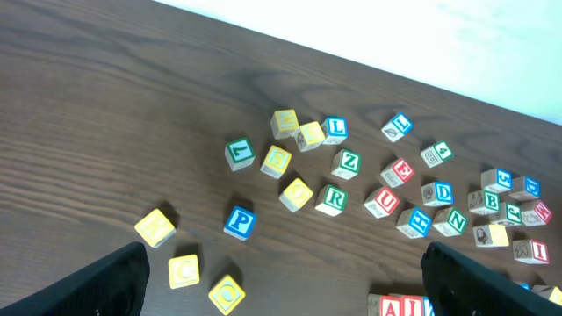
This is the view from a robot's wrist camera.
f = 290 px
With x counting up from the image's left edge, would assigning the blue block @ column 242, row 219's x to the cube @ column 154, row 228 by mistake give an x that is too small or too large? Format: JSON
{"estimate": "too large"}

If this photo were printed on thin paper and viewed through the back against a light, would the cube @ column 154, row 228 appear to the left or right of the blue block @ column 242, row 219? Format: JSON
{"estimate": "right"}

